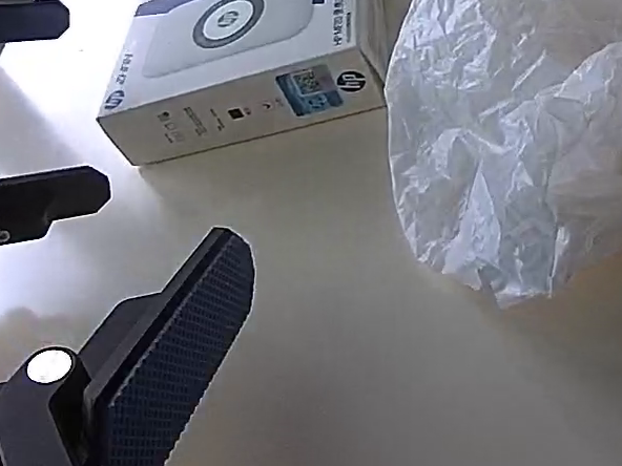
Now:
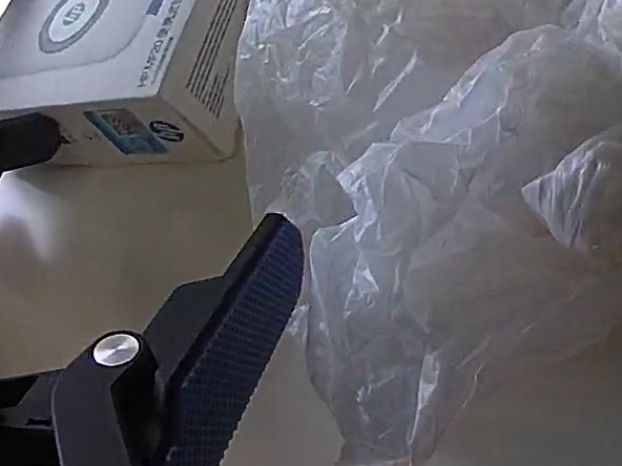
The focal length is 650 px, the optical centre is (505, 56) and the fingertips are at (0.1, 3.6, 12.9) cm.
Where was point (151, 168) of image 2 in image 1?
[318, 126]
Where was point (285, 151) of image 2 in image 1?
[421, 131]
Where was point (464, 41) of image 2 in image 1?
[573, 48]
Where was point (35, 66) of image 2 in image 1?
[197, 60]
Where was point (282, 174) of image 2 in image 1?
[418, 148]
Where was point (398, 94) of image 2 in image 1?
[531, 79]
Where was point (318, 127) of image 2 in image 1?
[459, 107]
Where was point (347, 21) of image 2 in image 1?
[496, 30]
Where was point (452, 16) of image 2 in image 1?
[564, 32]
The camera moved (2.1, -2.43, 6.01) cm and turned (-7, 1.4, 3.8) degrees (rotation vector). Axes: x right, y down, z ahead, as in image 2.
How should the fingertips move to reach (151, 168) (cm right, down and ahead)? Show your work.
Match in image 1: (318, 126)
Lens distortion: too large to triangulate
Depth by eye ≈ 17.5 cm
Right of the camera ≈ -10.8 cm
Down from the camera ≈ 3.4 cm
From the fingertips = (right, down, depth) − fingertips = (-10.8, 3.4, 17.5) − (0.1, 3.6, 12.9) = (-10.9, -0.2, 4.6) cm
If I closed now, would that point be between the fingertips? no
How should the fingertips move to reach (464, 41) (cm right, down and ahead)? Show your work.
Match in image 1: (573, 48)
Lens distortion: small
Without the rotation = (573, 48) rotated by (7, -1.4, -3.8) degrees = (554, -36)
Shift in x = 554 − 464 = 90 px
Pixels from centre = 554 − 505 = 49 px
Depth = (focal length × move right − pixels from centre × move ahead) / shift = (650 × 2.1 − 49 × 6.01) / 90 = (1365 − 294.49) / 90 = 1070.51 / 90 = 11.9 cm
Right of the camera = (x − centre x) × depth / focal length = (464 − 505) × 11.9 / 650 = -0.8 cm
Down from the camera = (y − centre y) × depth / focal length = (41 − 56) × 11.9 / 650 = -0.3 cm
From the fingertips = (right, down, depth) − fingertips = (-0.8, -0.3, 11.9) − (0.1, 3.6, 12.9) = (-0.9, -3.9, -1.0) cm
If I closed now, would that point be between the fingertips? no
